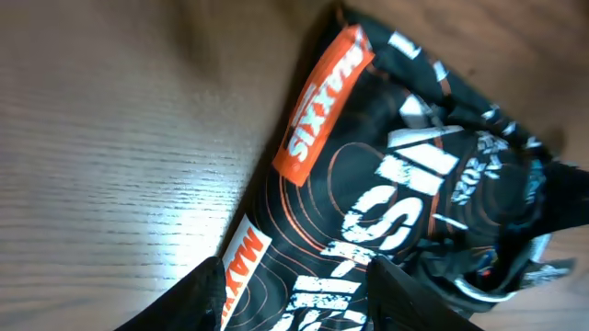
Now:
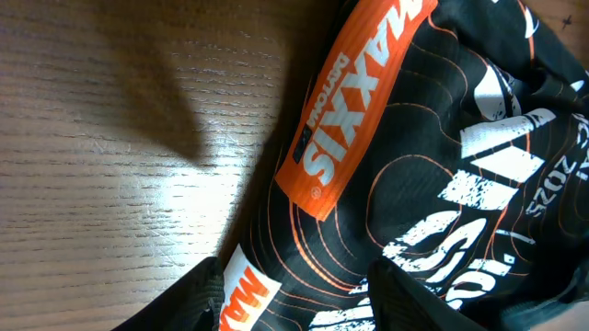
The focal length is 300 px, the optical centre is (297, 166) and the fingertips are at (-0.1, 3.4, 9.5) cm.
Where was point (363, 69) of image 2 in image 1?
[325, 92]
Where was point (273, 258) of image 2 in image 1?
[267, 218]
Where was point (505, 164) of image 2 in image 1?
[425, 157]
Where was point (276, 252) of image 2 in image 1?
[270, 213]
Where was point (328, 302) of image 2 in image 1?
[305, 263]
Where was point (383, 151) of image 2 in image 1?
[337, 140]
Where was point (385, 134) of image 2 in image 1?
[338, 129]
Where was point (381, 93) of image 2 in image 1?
[337, 106]
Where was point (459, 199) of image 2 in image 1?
[392, 177]
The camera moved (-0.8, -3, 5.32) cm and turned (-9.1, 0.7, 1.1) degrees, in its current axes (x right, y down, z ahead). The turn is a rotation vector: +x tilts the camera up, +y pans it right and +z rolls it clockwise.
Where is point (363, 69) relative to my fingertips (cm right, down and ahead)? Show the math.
Match in image 1: (325, 92)
Lens distortion: small
Corrected for the turn = (325, 92) rotated by (9.1, -0.7, -1.1) degrees = (321, 39)
Shift in x = 321 - 363 = -42 px
Pixels from centre = 321 - 297 = 24 px
Depth = (focal length · move right - pixels from centre · move ahead) / shift = (300 · (-0.8) - 24 · 5.32) / (-42) = (-240 - 127.68) / (-42) = -367.68 / (-42) = 8.8 cm
Right of the camera = (x - centre x) · depth / focal length = (363 - 297) · 8.8 / 300 = 1.9 cm
Down from the camera = (y - centre y) · depth / focal length = (69 - 166) · 8.8 / 300 = -2.8 cm
Offset = (right, down, depth) - fingertips = (1.9, -2.8, 8.8) - (-0.1, 3.4, 9.5) = (2.0, -6.2, -0.7) cm
Would the fingertips close on that exact spot? no
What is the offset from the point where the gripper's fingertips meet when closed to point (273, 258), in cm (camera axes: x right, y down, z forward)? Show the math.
Match in image 1: (267, 218)
Lens distortion: small
Corrected for the turn = (267, 218) rotated by (9.1, -0.7, -1.1) degrees = (264, 170)
Shift in y = 170 - 258 = -88 px
Pixels from centre = 170 - 166 = 4 px
Depth = (focal length · move down - pixels from centre · move ahead) / shift = (300 · (-3) - 4 · 5.32) / (-88) = (-900 - 21.28) / (-88) = -921.28 / (-88) = 10.5 cm
Right of the camera = (x - centre x) · depth / focal length = (273 - 297) · 10.5 / 300 = -0.8 cm
Down from the camera = (y - centre y) · depth / focal length = (258 - 166) · 10.5 / 300 = 3.2 cm
Offset = (right, down, depth) - fingertips = (-0.8, 3.2, 10.5) - (-0.1, 3.4, 9.5) = (-0.7, -0.2, 1.0) cm
Would the fingertips close on that exact spot? maybe
